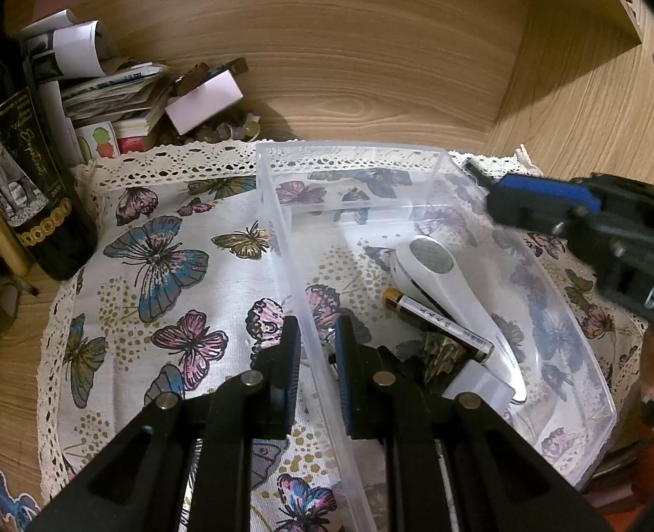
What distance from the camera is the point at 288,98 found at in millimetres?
295

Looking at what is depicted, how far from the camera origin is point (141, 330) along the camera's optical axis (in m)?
0.15

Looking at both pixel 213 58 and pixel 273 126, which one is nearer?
pixel 213 58

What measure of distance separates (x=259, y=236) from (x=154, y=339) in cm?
11.3

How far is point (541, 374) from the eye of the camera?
167 mm

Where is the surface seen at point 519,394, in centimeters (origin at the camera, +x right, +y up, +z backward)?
(13.3, -8.9, -14.4)

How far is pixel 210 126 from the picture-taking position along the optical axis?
0.756ft

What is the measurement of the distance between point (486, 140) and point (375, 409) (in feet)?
1.70

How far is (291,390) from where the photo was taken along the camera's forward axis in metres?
0.08

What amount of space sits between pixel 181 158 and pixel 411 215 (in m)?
0.22

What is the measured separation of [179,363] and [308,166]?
0.16m

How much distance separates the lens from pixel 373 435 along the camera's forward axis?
0.07 m

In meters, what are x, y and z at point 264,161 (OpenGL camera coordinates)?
(-0.039, 0.065, -0.162)

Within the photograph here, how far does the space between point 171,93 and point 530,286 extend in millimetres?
411

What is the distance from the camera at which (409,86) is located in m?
0.32

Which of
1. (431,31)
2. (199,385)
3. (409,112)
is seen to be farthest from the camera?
(409,112)

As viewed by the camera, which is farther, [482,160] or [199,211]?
[482,160]

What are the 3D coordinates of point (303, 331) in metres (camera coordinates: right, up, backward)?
(-0.009, -0.025, -0.106)

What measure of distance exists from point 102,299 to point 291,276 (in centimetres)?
15.5

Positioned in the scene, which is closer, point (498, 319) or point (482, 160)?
point (498, 319)

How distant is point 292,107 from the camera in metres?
0.31

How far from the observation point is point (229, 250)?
0.661 ft

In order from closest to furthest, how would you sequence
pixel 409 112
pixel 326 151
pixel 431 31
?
1. pixel 326 151
2. pixel 431 31
3. pixel 409 112
